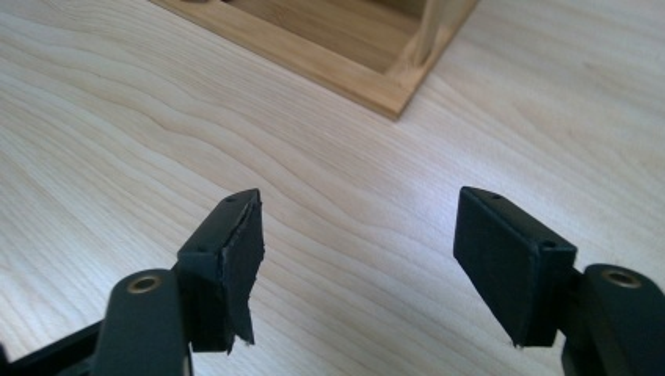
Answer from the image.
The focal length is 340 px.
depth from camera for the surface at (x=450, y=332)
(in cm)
I'd say 15.7 cm.
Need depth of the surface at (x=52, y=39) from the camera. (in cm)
The surface at (x=52, y=39) sits about 24.5 cm away.
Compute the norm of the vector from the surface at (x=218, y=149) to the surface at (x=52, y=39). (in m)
Just about 0.166 m.
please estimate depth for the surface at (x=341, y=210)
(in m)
Roughly 0.183 m.
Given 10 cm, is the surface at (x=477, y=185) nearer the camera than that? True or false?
false
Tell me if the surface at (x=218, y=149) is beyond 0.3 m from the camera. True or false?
false
